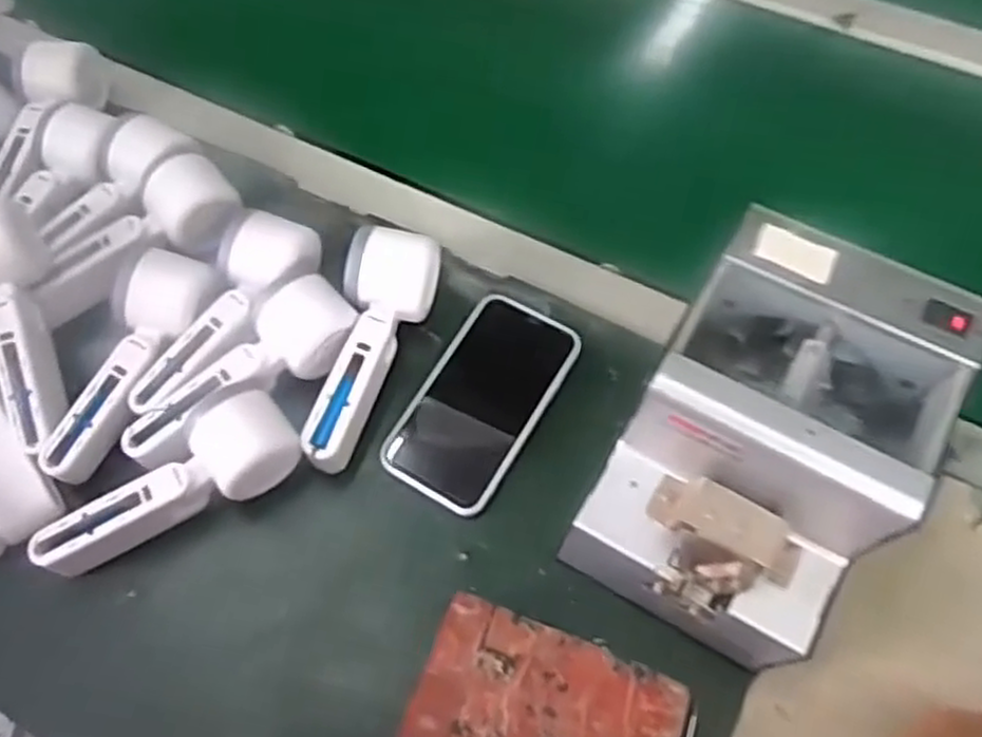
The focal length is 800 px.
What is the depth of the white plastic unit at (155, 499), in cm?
49.3
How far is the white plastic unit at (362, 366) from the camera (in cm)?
51.6
